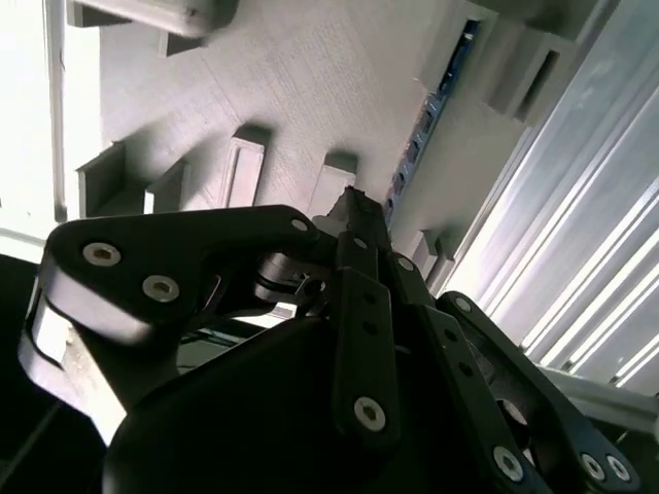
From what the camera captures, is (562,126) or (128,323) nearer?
(128,323)

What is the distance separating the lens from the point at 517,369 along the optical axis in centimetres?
10.4

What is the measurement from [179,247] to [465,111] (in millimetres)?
160

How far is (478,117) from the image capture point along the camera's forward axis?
0.197m

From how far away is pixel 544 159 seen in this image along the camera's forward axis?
0.695 ft

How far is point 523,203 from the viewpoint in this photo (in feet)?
0.740

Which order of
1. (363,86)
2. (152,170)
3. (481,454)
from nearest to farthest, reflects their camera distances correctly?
(481,454) < (363,86) < (152,170)

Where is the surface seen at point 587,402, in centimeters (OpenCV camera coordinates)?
(19.9, 12.3, 31.0)

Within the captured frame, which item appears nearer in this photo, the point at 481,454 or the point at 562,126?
the point at 481,454

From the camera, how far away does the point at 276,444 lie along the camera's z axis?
0.205ft

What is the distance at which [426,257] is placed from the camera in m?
0.216

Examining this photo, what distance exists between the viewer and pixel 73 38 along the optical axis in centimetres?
19.3

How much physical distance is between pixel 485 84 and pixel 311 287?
13.7cm

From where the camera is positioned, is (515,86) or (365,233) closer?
(365,233)

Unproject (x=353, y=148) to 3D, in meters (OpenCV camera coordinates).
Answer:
(0.013, -0.049, 0.209)

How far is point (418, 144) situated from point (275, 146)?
72mm

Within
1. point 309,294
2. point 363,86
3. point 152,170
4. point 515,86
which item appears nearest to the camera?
point 309,294

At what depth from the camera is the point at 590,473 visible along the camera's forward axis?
3.09 inches

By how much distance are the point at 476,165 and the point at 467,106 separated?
1.23 inches

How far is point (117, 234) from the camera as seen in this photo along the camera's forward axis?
0.269ft

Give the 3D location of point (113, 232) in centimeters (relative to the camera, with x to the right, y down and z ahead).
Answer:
(-4.3, -0.2, 8.2)

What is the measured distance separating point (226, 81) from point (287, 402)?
0.168 metres

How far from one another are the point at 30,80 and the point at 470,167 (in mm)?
230
